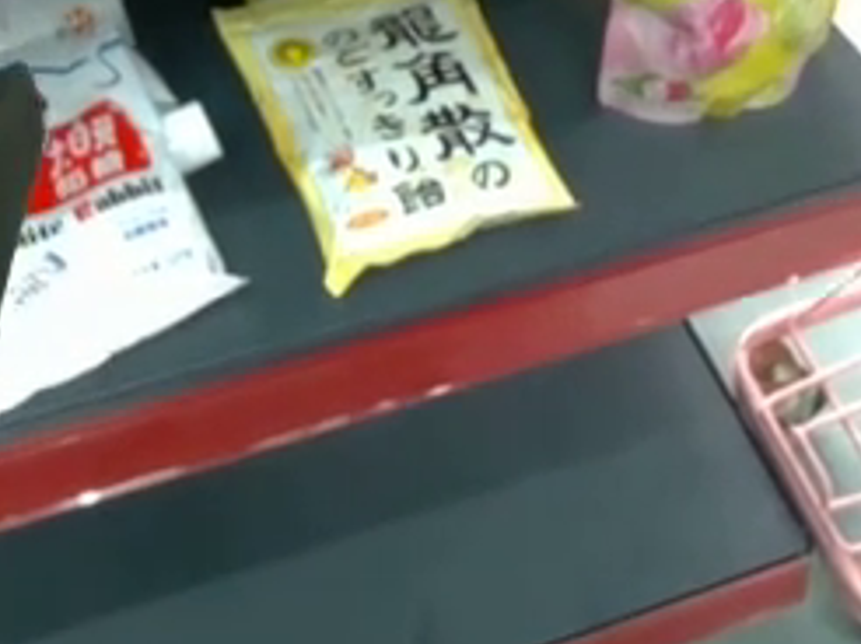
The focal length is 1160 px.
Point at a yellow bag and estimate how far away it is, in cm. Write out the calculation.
Location: (362, 54)
Opposite edges: (280, 158), (503, 65)
Size in pixels = sqrt((503 - 280)^2 + (158 - 65)^2) = 242 px
Physical size ≈ 13.0 cm
Depth = focal length * physical size / size in pixels = 1160 * 13.0 / 242 = 62.3 cm
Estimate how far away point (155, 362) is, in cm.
52.2
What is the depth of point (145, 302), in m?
0.528
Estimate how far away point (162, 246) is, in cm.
53.8
